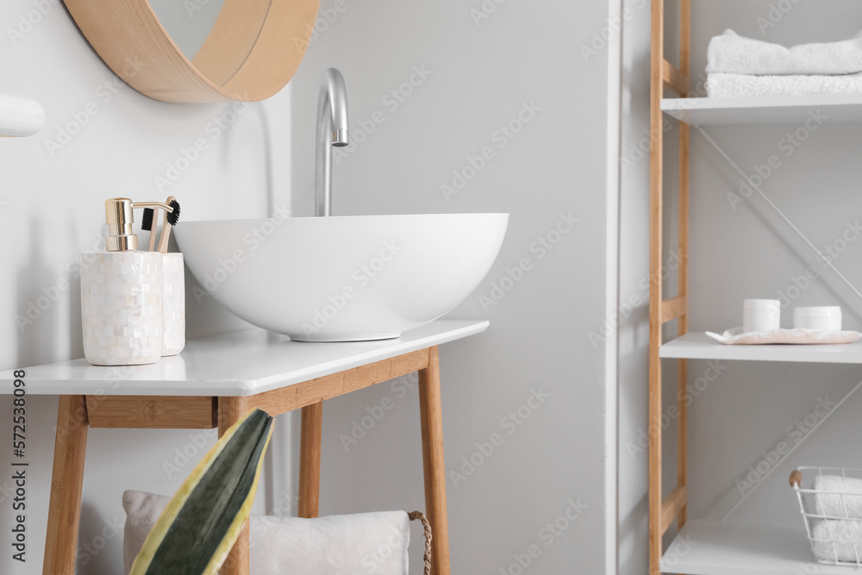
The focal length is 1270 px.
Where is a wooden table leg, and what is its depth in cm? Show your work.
Pixel: (310, 460)
Opposite edges: (308, 517), (313, 403)
Apparent span = √((313 - 308)² + (517 - 403)²) = 114 px
Real span ≈ 16.5 cm
Depth = focal length × real span / apparent span = 1270 × 16.5 / 114 = 183.8 cm
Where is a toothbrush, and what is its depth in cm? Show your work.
Pixel: (168, 221)
Opposite edges: (162, 253), (175, 197)
Apparent span = √((175 - 162)² + (253 - 197)²) = 57 px
Real span ≈ 6.4 cm
Depth = focal length × real span / apparent span = 1270 × 6.4 / 57 = 142.6 cm
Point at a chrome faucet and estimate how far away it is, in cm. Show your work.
Pixel: (328, 135)
Opposite edges: (321, 215), (335, 70)
Apparent span = √((335 - 321)² + (215 - 70)²) = 146 px
Real span ≈ 19.4 cm
Depth = focal length × real span / apparent span = 1270 × 19.4 / 146 = 168.8 cm
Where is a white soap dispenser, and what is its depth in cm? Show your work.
Pixel: (121, 296)
Opposite edges: (119, 197), (122, 365)
Apparent span = √((122 - 119)² + (365 - 197)²) = 168 px
Real span ≈ 17.1 cm
Depth = focal length × real span / apparent span = 1270 × 17.1 / 168 = 129.3 cm
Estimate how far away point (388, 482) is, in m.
1.90
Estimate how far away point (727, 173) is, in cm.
213.1
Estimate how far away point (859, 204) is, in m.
2.06
